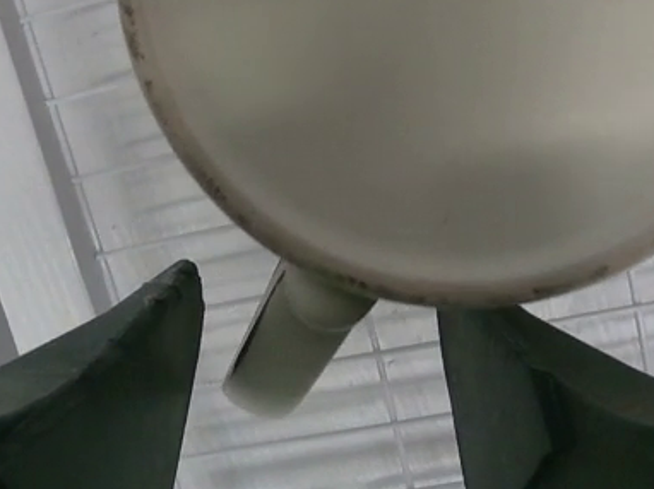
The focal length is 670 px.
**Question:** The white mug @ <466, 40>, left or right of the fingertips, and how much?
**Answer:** Right 2.1 centimeters.

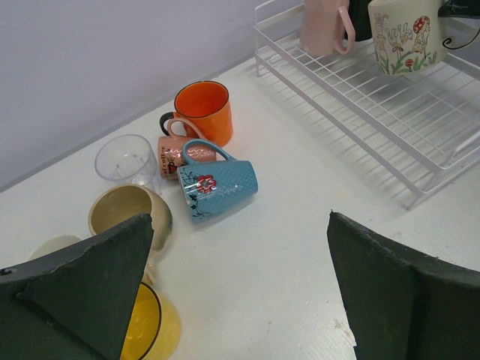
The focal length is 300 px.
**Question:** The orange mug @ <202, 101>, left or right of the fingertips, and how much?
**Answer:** Left 7.0 centimeters.

